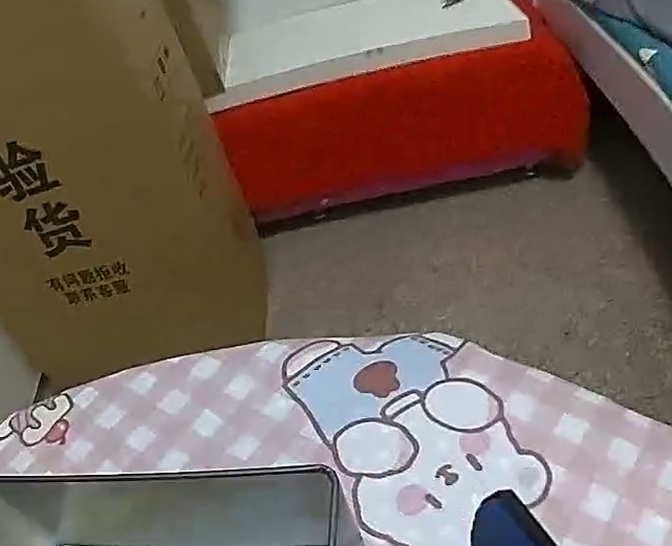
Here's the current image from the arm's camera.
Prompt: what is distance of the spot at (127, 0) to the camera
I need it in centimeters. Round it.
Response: 86

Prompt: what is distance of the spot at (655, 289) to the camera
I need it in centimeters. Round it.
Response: 116

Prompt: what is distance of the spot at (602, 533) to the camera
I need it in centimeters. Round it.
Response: 21

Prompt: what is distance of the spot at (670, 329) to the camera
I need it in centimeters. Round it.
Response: 109

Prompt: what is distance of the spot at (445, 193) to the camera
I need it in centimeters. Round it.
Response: 147

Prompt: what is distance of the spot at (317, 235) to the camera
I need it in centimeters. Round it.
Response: 146

